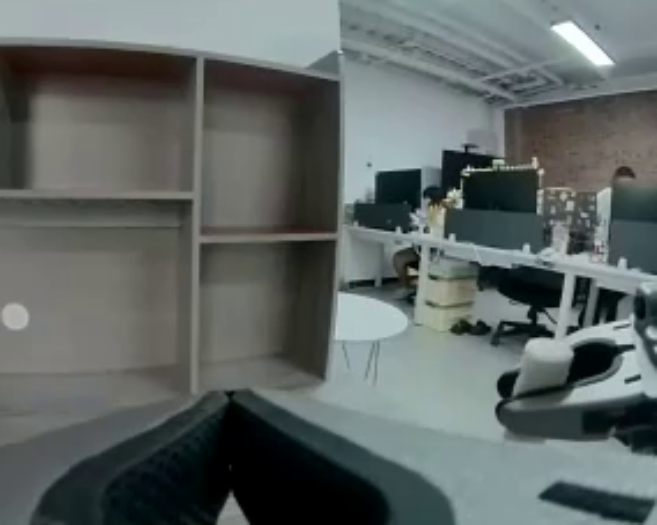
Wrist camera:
Question: Please tell me the depth of the point at (440, 415) as seen from the camera. No need to be exact.
Answer: 75 inches.

Question: Find the distance between the point at (19, 311) and the camera. No need to be exact.
Answer: 18 inches.

Question: If you measured from the camera, would the point at (320, 209) or the point at (355, 211) be closer?
Answer: The point at (320, 209).

Question: depth of the point at (394, 156)
No need to be exact.
Answer: 173 inches.

Question: Depth reading at the point at (327, 257)? No need to be exact.
Answer: 26 inches.

